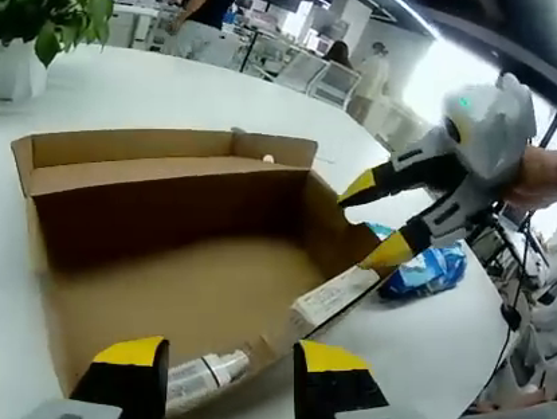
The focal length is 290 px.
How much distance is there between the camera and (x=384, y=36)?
174.98 inches

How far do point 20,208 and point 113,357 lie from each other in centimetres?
26.0

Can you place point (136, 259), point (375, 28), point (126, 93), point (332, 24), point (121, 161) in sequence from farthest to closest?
1. point (375, 28)
2. point (332, 24)
3. point (126, 93)
4. point (121, 161)
5. point (136, 259)

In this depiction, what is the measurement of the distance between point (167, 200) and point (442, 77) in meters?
5.029

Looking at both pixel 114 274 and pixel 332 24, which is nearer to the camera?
pixel 114 274

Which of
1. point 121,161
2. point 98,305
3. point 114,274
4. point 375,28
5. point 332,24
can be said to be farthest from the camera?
point 375,28

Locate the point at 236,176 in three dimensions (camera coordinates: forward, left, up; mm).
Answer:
(259, 38, 30)

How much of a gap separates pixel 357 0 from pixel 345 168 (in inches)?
212.89

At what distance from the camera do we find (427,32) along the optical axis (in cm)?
378.7

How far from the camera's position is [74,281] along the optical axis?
0.608 ft

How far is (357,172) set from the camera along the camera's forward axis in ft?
2.226

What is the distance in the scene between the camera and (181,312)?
0.220 meters

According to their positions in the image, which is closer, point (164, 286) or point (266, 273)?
point (164, 286)

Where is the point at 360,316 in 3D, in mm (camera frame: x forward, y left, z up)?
(315, -102, -127)

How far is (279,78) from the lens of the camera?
2.117 m

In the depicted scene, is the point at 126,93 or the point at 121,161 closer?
the point at 121,161

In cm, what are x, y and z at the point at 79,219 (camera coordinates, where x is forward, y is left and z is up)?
(17.0, 14.5, -0.8)

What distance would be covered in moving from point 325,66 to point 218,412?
8.360 feet

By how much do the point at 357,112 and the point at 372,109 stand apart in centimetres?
20.9

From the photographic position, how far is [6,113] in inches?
11.18

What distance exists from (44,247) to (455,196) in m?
0.322

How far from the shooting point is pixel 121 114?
42.2cm

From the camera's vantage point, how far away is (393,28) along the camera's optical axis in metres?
4.275
